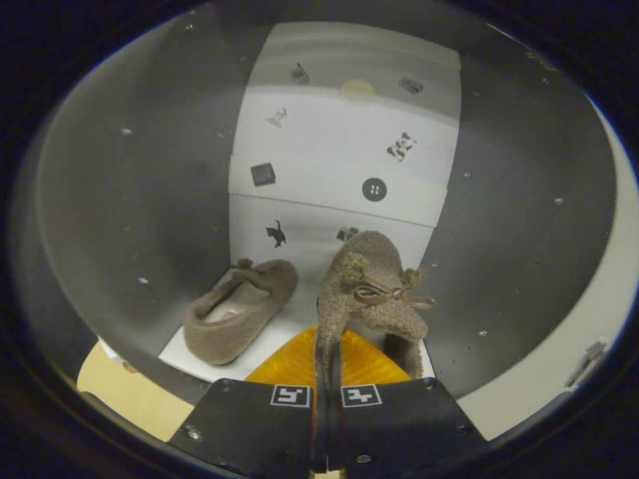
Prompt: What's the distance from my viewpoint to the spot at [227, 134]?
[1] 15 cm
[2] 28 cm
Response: 2

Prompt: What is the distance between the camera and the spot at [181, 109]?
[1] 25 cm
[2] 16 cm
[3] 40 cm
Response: 2

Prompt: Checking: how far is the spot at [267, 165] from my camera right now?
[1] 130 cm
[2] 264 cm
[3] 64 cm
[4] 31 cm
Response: 4

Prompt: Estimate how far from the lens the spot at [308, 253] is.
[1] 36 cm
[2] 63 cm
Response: 1

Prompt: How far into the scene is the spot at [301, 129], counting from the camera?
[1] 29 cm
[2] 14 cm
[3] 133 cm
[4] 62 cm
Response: 1

